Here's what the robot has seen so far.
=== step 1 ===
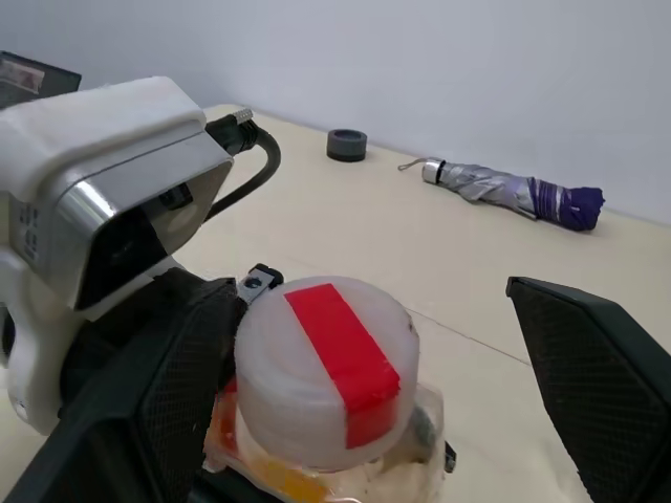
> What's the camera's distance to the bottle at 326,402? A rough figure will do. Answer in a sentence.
The bottle at 326,402 lies at roughly 78 millimeters from the camera.
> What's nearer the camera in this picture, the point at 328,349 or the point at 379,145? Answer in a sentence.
Of the point at 328,349 and the point at 379,145, the shallower in depth is the point at 328,349.
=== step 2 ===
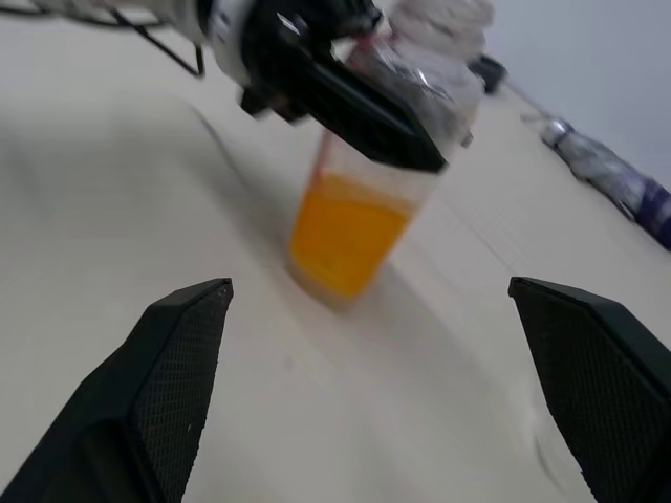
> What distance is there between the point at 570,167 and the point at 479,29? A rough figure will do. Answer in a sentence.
As the crow flies, the point at 570,167 to the point at 479,29 is 475 millimeters.
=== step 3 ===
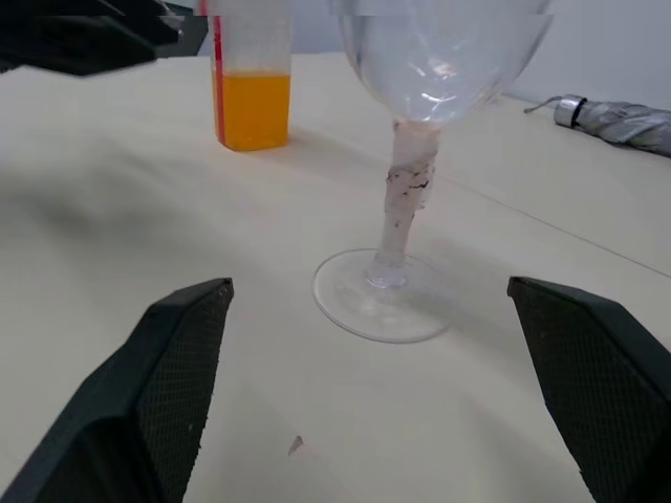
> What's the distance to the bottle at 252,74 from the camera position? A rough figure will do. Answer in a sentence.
The distance from the camera to the bottle at 252,74 comes out to 311 millimeters.
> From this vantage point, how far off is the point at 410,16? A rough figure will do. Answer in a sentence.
Relative to the camera, the point at 410,16 sits at a depth of 119 millimeters.
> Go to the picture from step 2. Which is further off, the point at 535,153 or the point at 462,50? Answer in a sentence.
Of the point at 535,153 and the point at 462,50, the one sitting further away is the point at 535,153.
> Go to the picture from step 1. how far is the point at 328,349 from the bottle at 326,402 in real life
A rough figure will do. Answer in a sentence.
The bottle at 326,402 and the point at 328,349 are 10 millimeters apart.
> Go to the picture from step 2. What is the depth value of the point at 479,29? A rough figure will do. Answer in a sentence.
The distance from the camera to the point at 479,29 comes out to 167 millimeters.
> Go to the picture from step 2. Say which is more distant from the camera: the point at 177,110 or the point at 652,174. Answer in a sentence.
Given the point at 177,110 and the point at 652,174, the farther one from the lens is the point at 652,174.
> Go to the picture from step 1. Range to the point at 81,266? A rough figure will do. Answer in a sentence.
In camera coordinates, the point at 81,266 has a depth of 83 millimeters.
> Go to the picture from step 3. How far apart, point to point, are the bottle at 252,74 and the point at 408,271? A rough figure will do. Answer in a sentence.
The vector from the bottle at 252,74 to the point at 408,271 has a length of 201 millimeters.
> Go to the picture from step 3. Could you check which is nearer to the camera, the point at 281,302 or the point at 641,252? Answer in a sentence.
Of the point at 281,302 and the point at 641,252, the one in front from the camera's view is the point at 281,302.
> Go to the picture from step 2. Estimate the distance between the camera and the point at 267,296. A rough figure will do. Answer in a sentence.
The camera sees the point at 267,296 at a depth of 255 millimeters.
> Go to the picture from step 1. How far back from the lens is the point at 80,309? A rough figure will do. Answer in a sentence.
The point at 80,309 sits 98 millimeters from the camera.
